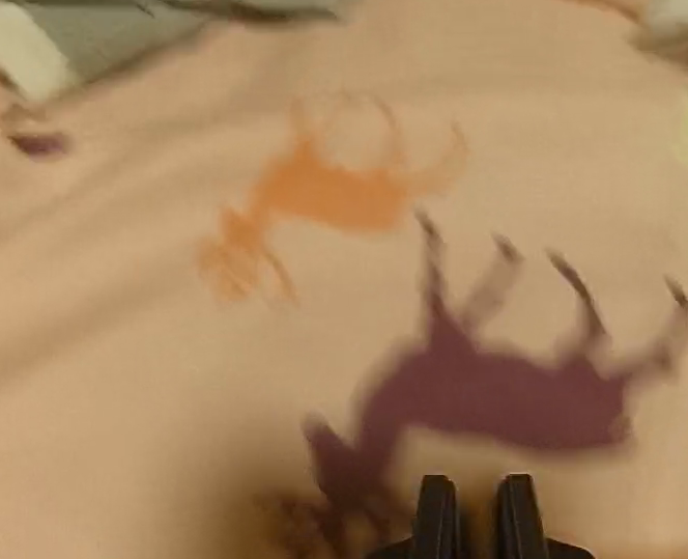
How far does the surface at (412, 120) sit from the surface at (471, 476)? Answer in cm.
Between the surface at (471, 476) and the surface at (412, 120), the distance is 11 cm.
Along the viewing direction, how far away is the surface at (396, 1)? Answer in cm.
The surface at (396, 1) appears at a camera distance of 28 cm.
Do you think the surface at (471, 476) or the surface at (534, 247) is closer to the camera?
Out of the surface at (471, 476) and the surface at (534, 247), closest to the camera is the surface at (471, 476).
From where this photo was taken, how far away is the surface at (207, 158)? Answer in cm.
The camera sees the surface at (207, 158) at a depth of 20 cm.
